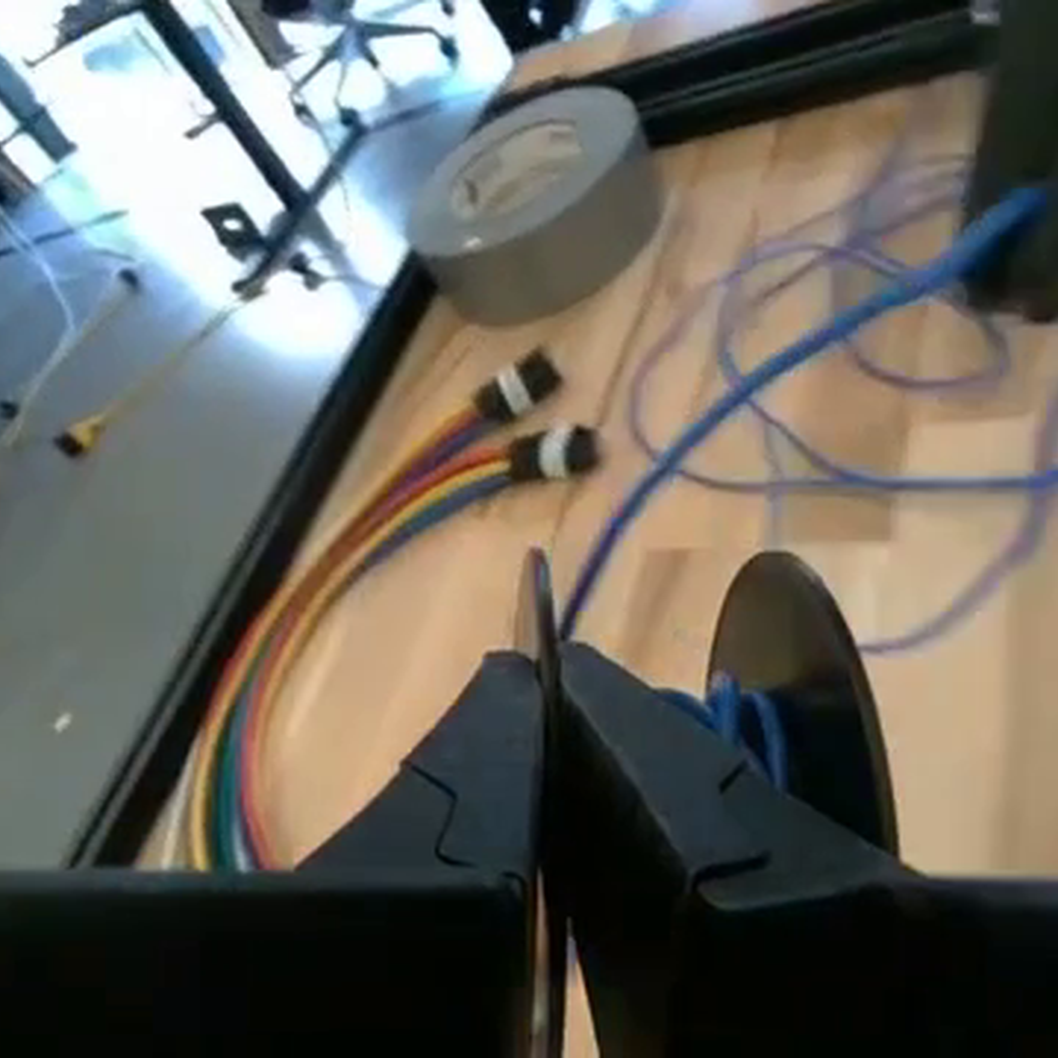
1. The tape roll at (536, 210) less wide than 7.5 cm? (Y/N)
N
